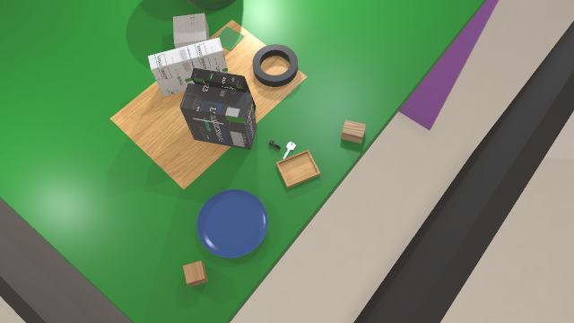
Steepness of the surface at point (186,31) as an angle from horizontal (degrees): 0
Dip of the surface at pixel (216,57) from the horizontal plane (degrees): 90
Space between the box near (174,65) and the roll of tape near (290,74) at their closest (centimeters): 6.1
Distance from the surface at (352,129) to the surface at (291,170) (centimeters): 16.5
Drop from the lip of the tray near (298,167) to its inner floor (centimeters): 0.8
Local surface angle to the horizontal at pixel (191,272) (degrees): 0
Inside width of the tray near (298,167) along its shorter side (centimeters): 5.6
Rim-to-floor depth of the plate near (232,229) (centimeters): 1.0
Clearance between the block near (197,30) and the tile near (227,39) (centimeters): 0.9
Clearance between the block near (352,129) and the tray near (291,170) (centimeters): 8.2
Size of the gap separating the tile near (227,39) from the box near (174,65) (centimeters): 4.8
